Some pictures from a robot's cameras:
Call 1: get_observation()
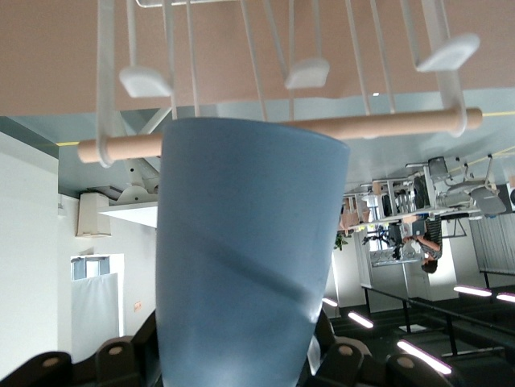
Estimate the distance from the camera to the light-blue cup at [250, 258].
9.2 cm
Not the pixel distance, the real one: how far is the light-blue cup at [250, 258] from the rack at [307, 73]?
13.6 cm
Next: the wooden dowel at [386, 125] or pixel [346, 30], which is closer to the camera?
the wooden dowel at [386, 125]
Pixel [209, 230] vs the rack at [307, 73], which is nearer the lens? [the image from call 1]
pixel [209, 230]
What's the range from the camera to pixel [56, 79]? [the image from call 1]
38.4 cm
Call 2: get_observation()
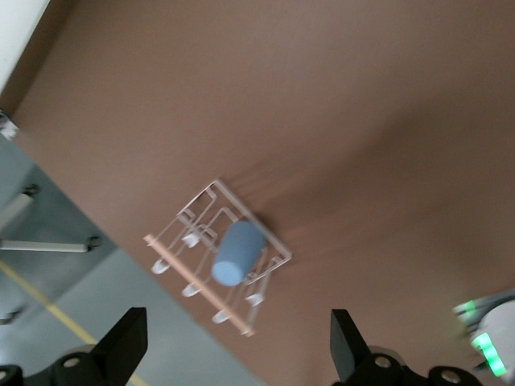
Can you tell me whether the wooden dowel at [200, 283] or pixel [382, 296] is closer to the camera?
the wooden dowel at [200, 283]
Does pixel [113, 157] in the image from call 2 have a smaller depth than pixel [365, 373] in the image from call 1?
nope
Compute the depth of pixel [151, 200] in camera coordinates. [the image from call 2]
68.1 cm
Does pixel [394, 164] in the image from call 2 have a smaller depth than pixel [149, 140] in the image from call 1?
nope
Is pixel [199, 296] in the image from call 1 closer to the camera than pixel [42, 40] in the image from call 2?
yep
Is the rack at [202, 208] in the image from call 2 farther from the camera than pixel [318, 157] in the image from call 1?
yep
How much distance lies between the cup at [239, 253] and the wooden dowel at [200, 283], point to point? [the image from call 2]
8.2 cm
